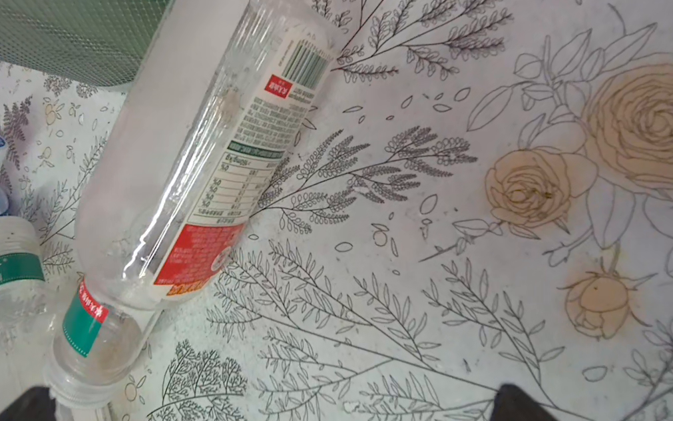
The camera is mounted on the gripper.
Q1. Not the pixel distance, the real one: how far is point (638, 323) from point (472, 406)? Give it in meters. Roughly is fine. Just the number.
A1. 0.06

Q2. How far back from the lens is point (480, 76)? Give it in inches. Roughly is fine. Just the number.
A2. 7

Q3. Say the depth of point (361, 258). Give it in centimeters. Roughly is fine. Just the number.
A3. 19

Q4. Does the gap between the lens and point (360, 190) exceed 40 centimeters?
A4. No.

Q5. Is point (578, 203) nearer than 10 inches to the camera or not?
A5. Yes.

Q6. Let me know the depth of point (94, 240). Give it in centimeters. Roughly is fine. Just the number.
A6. 18

